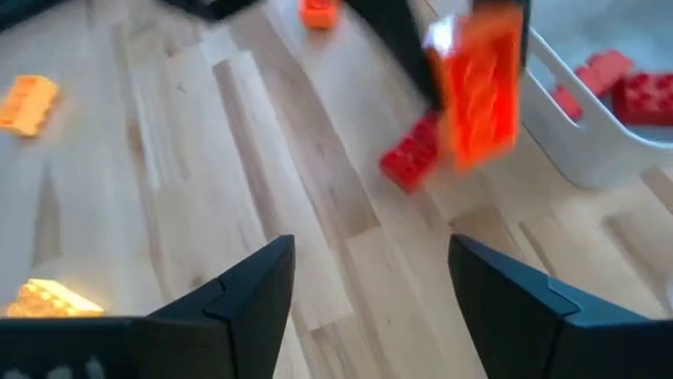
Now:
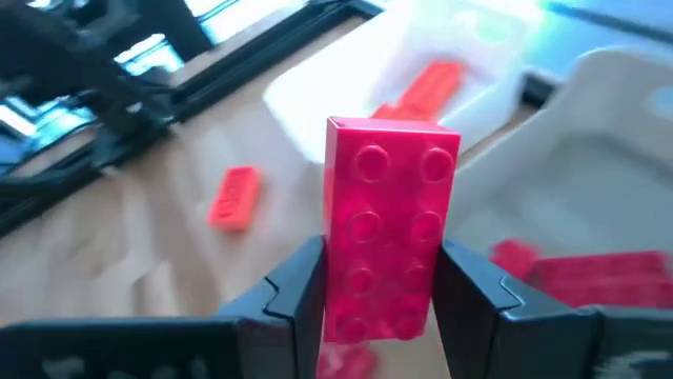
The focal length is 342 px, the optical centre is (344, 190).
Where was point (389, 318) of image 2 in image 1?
moved
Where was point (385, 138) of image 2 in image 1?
moved
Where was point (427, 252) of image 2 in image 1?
on the gripper
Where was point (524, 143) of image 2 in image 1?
out of view
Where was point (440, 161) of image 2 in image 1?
moved
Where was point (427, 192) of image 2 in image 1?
moved
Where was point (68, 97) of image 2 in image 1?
out of view
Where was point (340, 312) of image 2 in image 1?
moved
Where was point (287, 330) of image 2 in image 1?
on the gripper
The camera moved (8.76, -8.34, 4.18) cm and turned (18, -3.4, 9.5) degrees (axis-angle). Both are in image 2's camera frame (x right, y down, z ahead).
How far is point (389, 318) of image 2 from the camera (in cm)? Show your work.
Match in image 1: it moved, so can't triangulate
Depth: about 9.7 cm
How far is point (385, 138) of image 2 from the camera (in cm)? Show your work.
Match in image 1: it moved, so can't triangulate
Depth: about 8.3 cm
